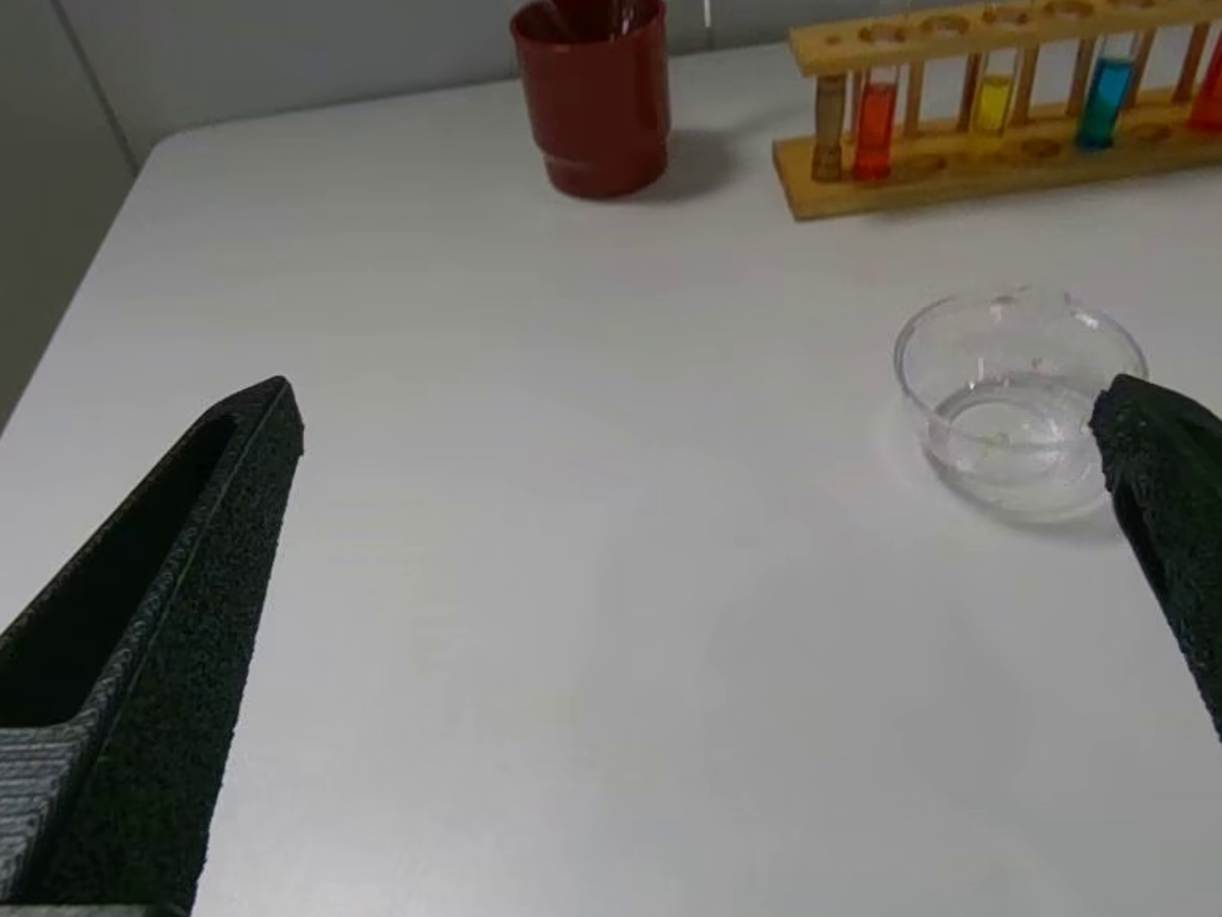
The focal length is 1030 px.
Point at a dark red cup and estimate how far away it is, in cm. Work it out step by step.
Location: (600, 75)
Edges: (525, 95), (667, 88)
Apparent size = √((667 - 525)² + (95 - 88)²) = 142 px
Actual size ≈ 7.3 cm
Distance from the camera = focal length · actual size / apparent size = 1030 · 7.3 / 142 = 53.0 cm
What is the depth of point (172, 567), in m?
0.089
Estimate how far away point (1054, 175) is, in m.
0.509
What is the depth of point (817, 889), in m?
0.285
